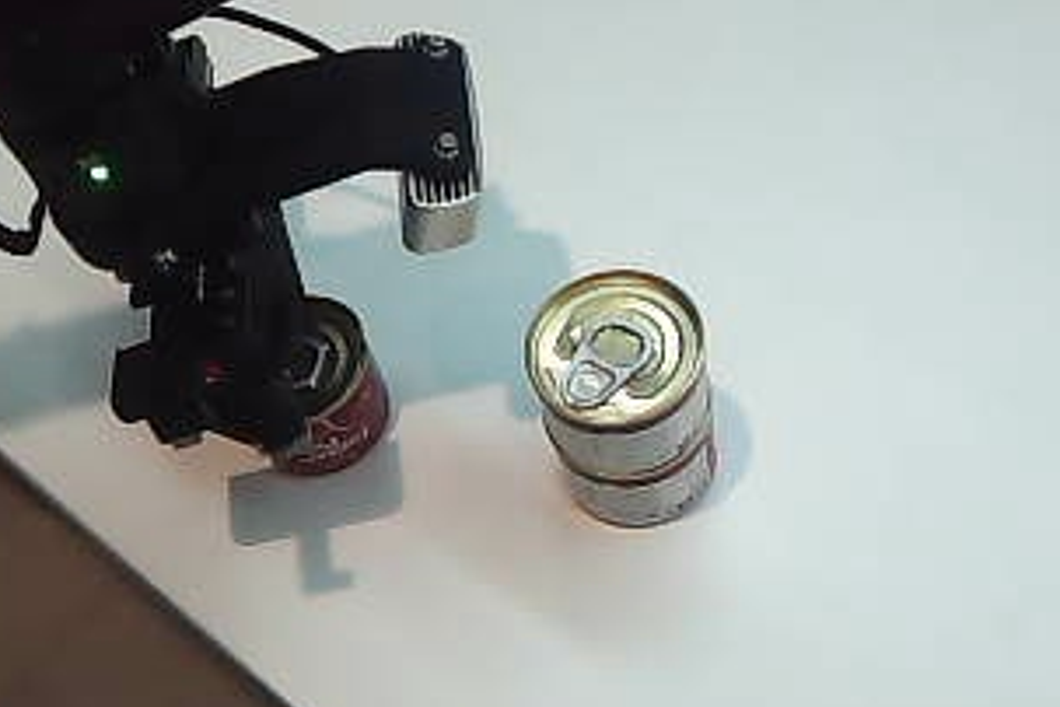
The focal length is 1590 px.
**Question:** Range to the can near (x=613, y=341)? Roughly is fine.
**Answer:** 48 centimetres

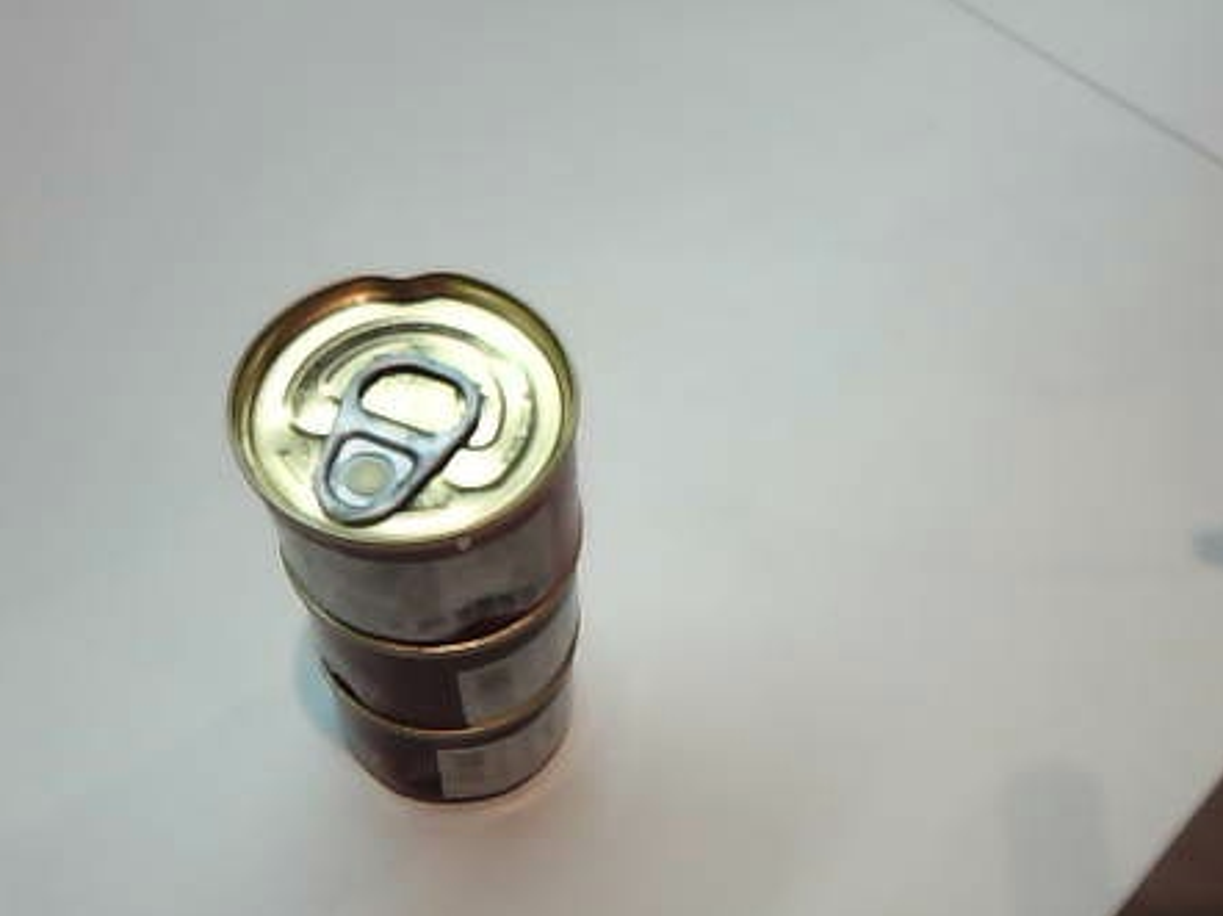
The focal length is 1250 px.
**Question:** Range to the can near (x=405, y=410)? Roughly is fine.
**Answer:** 20 centimetres

